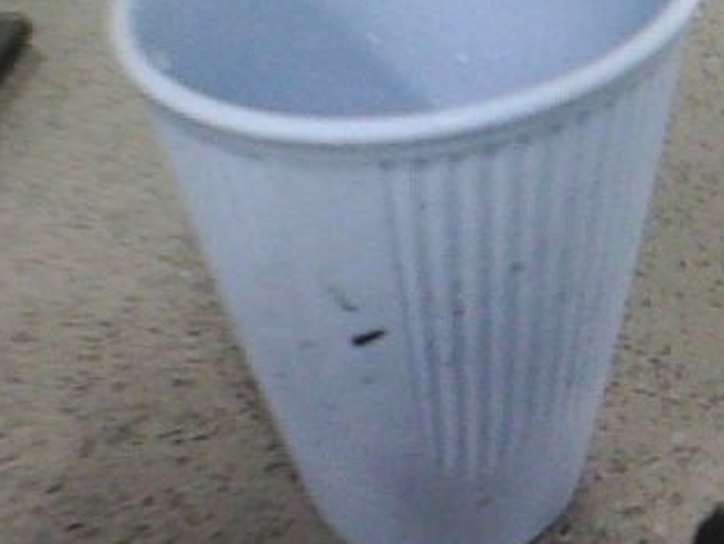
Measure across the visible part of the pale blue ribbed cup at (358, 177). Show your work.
Physical span: about 7.2 cm
Opposite edges: (157, 128), (637, 247)
Span in pixels = sqrt((637 - 157)^2 + (247 - 128)^2) = 495 px
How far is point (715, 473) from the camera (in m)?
0.22
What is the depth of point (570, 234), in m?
0.15
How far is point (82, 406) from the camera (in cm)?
25.4
